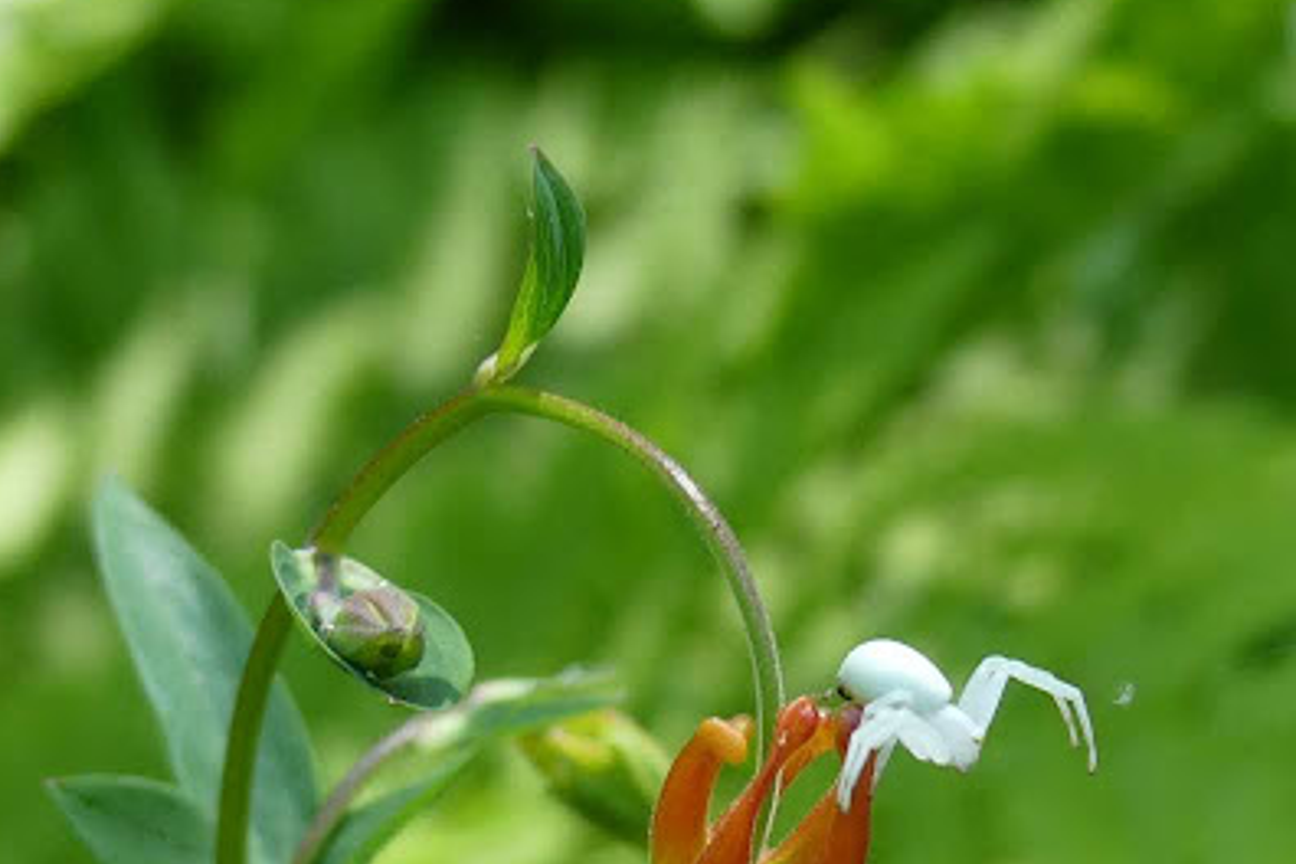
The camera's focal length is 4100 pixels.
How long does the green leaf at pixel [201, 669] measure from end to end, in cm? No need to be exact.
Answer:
2 cm
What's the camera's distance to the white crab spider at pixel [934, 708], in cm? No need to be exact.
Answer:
19 cm
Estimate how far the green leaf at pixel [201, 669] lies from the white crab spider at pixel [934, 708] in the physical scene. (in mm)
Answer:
55 mm
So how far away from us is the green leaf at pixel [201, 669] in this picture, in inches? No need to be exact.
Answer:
9 in
